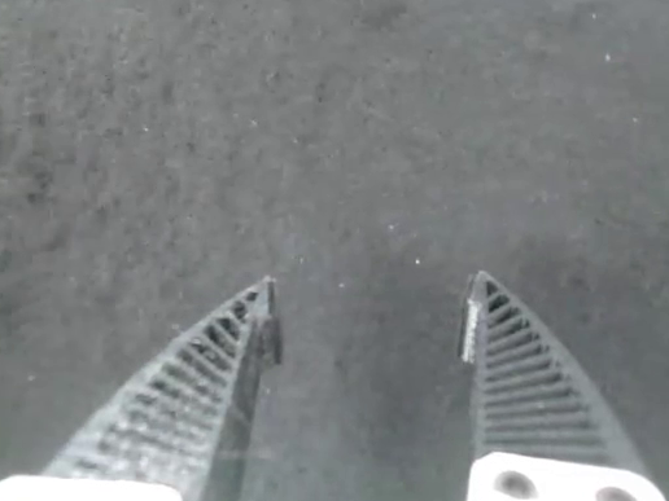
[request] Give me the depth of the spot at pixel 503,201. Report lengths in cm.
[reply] 16 centimetres
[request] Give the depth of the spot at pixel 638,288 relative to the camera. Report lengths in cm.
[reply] 16 centimetres
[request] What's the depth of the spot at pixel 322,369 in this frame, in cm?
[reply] 16 centimetres
